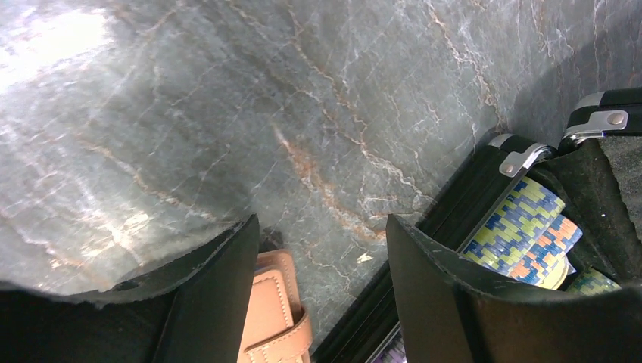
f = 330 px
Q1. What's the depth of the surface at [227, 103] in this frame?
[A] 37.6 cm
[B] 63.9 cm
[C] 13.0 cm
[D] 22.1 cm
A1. [C]

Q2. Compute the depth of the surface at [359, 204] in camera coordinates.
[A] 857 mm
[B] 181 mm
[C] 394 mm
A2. [B]

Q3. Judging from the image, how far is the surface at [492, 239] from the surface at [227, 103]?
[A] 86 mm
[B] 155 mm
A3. [B]

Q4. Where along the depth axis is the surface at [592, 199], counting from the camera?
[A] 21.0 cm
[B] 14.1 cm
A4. [A]

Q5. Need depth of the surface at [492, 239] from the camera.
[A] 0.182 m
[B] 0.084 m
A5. [A]

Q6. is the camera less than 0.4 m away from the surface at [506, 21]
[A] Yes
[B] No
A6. [A]

